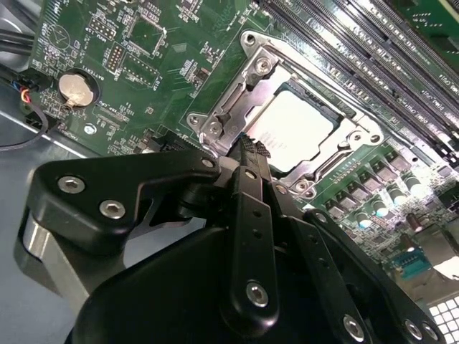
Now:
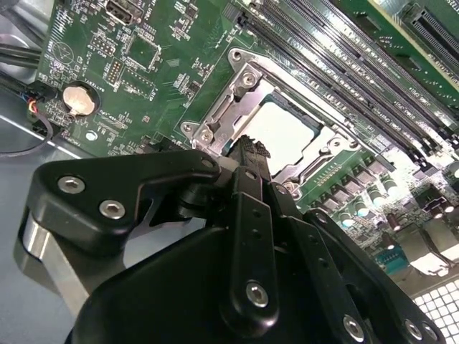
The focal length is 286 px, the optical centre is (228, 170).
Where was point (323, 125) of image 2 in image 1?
[343, 116]
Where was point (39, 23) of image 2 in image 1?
[32, 4]
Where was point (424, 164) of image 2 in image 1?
[453, 159]
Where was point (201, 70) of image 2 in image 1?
[211, 56]
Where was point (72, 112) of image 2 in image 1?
[68, 103]
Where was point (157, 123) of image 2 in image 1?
[161, 115]
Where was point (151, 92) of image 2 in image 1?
[155, 81]
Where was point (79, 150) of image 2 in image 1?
[77, 145]
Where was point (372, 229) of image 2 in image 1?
[390, 230]
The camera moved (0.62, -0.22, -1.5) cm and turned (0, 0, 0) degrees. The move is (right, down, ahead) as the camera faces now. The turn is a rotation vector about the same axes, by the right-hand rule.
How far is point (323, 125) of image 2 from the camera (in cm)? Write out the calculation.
In image 1: (343, 116)
Lens distortion: small
Corrected for the turn = (343, 116) rotated by (0, 0, 0) degrees = (343, 116)
Parallax in x = 343 - 323 = 20 px
Pixels from centre = 343 - 228 = 115 px
Depth = (focal length * move right - pixels from centre * move ahead) / parallax = (286 * 0.62 - 115 * (-1.5)) / 20 = (177.32 - (-172.5)) / 20 = 349.82 / 20 = 17.5 cm
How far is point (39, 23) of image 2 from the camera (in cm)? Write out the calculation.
In image 1: (32, 4)
Lens distortion: small
Corrected for the turn = (32, 4) rotated by (0, 0, 0) degrees = (32, 4)
Parallax in y = 4 - 23 = -19 px
Pixels from centre = 4 - 170 = -166 px
Depth = (focal length * move down - pixels from centre * move ahead) / parallax = (286 * (-0.22) - (-166) * (-1.5)) / (-19) = (-62.92 - 249) / (-19) = -311.92 / (-19) = 16.4 cm
